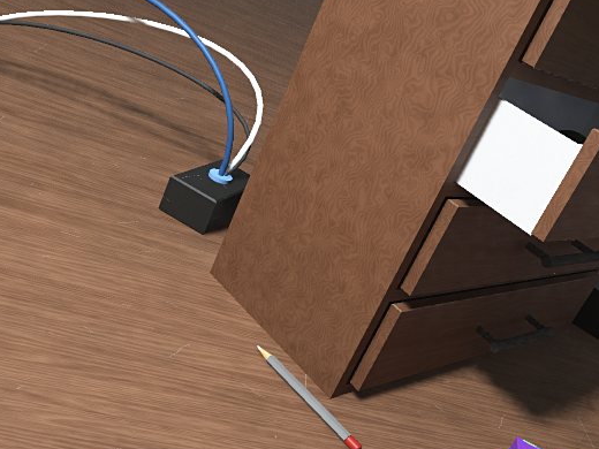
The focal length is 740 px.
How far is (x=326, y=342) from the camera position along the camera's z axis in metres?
0.668

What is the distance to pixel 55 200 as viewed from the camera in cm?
78.6

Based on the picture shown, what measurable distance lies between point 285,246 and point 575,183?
0.283m

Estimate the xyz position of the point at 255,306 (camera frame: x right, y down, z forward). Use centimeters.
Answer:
(-4.3, 8.1, 73.3)

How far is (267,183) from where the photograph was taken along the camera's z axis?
2.355 feet

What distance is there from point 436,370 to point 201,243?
0.291 m

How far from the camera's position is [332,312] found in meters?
0.663

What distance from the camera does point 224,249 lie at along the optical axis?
30.06 inches

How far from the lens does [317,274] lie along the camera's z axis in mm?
675

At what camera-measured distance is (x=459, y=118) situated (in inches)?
22.38

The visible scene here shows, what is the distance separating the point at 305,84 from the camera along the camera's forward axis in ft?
2.235

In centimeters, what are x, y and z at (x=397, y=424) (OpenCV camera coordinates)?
(9.0, 18.3, 67.2)
